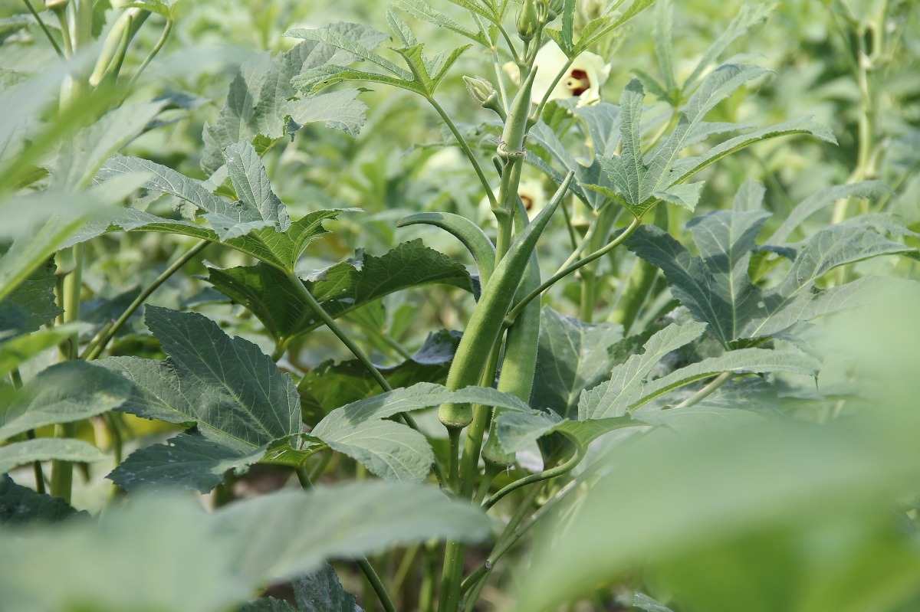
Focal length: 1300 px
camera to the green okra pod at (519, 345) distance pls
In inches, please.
Its depth is about 31.4 inches.
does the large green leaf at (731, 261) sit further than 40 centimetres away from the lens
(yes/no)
yes
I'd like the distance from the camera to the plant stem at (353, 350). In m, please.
Its depth is about 0.787 metres.
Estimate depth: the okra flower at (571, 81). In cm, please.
Depth: 97.7 centimetres.
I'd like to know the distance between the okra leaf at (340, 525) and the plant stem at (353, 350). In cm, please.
Estimated: 27.7 centimetres.
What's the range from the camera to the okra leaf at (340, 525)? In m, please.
That's 0.518 metres.
